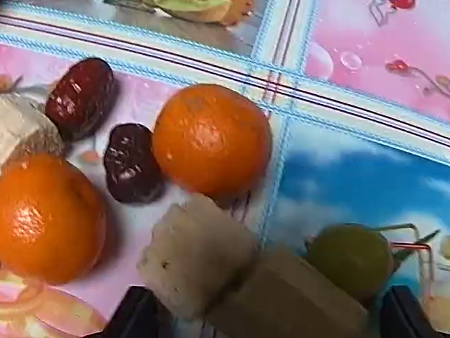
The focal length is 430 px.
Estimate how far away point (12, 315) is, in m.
0.112
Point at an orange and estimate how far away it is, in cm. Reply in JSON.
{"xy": [45, 217], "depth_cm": 10.0}
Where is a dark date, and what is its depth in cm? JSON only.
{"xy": [135, 179], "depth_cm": 12.7}
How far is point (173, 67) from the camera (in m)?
0.164
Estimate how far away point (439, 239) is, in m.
0.156
